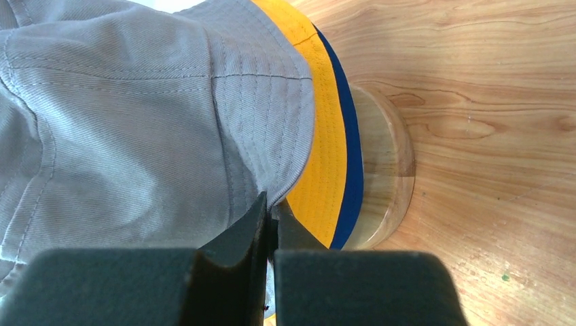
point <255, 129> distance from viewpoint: 144 mm.
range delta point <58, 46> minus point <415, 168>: -92 mm.
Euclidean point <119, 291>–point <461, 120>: 210 mm.
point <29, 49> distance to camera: 121 mm.
